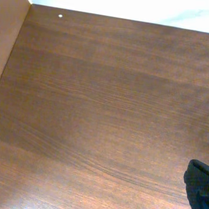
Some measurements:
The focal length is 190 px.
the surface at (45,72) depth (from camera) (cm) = 52.4
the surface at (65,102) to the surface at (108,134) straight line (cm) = 14.3
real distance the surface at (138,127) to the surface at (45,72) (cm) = 29.4
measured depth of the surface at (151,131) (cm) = 46.0
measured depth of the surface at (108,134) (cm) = 46.7
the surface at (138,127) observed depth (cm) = 46.5
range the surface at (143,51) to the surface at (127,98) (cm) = 13.7
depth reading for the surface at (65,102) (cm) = 49.8
